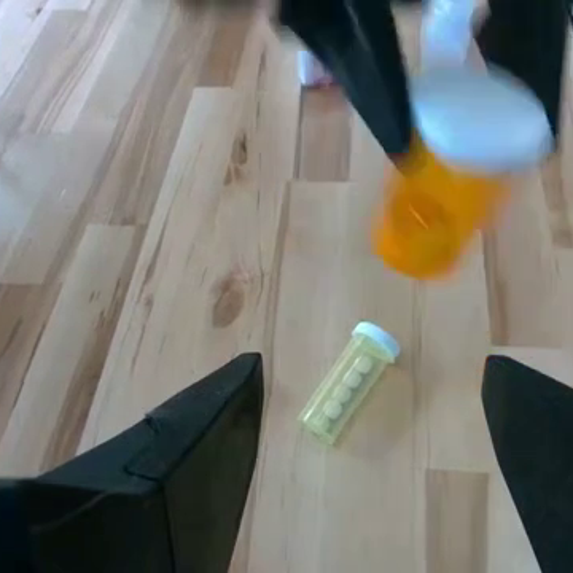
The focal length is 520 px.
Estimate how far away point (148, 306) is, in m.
0.31
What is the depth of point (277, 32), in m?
0.45
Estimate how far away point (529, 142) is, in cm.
15.5
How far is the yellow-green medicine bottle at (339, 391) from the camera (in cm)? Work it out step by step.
Actual size ≈ 6.5 cm
Endpoints: (310, 430), (384, 331)
Apparent size = √((384 − 310)² + (430 − 331)²) = 124 px
Distance from the camera = focal length × actual size ÷ apparent size = 520 × 6.5 ÷ 124 = 27.3 cm
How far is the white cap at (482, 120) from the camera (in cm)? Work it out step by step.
Actual size ≈ 3.9 cm
Endpoints: (416, 120), (546, 120)
Apparent size = 546 − 416 = 130 px
Distance from the camera = focal length × actual size ÷ apparent size = 520 × 3.9 ÷ 130 = 15.6 cm
